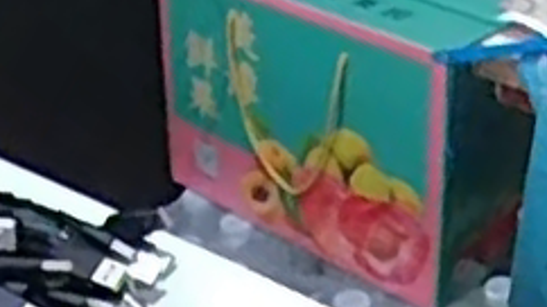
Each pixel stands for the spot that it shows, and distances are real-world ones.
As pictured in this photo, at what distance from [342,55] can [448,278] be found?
23.3 centimetres

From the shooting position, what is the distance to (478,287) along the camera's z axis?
1102 mm

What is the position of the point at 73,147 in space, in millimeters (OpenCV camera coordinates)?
(-161, -5, 1044)

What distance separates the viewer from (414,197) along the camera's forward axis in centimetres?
101.7

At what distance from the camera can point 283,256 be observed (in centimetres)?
116.3

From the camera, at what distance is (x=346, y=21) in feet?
3.290

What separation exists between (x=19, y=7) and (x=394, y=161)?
1.031 ft

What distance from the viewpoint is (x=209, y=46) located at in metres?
1.112

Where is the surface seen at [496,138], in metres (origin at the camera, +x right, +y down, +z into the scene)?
(0.175, -0.011, 0.997)

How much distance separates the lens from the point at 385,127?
1.013 m

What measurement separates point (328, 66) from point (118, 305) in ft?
1.635

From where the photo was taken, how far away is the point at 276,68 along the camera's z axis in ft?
3.500

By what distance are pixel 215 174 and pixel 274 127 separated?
4.31 inches

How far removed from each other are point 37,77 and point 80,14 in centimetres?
7.1

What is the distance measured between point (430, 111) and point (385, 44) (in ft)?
0.207

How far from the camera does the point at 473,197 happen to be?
1042 mm

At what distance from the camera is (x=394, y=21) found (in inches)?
39.54

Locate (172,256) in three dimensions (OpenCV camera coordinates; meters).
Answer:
(-0.050, 0.051, 0.642)
